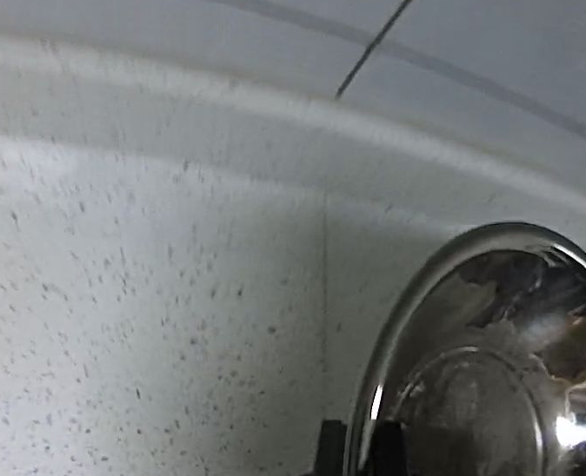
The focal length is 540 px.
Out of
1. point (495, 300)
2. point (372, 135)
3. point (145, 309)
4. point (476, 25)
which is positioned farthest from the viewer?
point (372, 135)

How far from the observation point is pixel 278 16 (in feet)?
0.639

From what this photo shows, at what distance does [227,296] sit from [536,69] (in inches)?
6.46

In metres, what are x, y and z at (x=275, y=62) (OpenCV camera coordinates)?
(-0.009, -0.073, 0.216)

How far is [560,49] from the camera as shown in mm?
191

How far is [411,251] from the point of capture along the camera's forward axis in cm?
27.2

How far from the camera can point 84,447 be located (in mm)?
182

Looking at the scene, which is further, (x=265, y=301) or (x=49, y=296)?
(x=265, y=301)

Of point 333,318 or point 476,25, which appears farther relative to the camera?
point 333,318

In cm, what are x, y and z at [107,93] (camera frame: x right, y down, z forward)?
(-8.0, -6.3, 21.6)

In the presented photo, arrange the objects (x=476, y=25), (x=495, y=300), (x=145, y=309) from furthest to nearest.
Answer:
1. (x=145, y=309)
2. (x=476, y=25)
3. (x=495, y=300)

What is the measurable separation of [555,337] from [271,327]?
4.67 inches

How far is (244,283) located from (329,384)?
0.058 metres

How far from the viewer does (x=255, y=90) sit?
0.734 ft

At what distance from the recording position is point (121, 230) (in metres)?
0.223

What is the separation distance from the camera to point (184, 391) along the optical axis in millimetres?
205

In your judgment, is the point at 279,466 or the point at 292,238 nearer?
the point at 279,466

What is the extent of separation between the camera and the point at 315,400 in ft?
0.727

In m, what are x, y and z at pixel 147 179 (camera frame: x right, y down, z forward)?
(-0.066, -0.027, 0.237)

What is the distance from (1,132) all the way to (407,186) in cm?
20.0

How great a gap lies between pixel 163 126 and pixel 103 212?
46 millimetres

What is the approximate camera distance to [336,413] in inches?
8.76

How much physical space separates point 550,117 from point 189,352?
7.61 inches
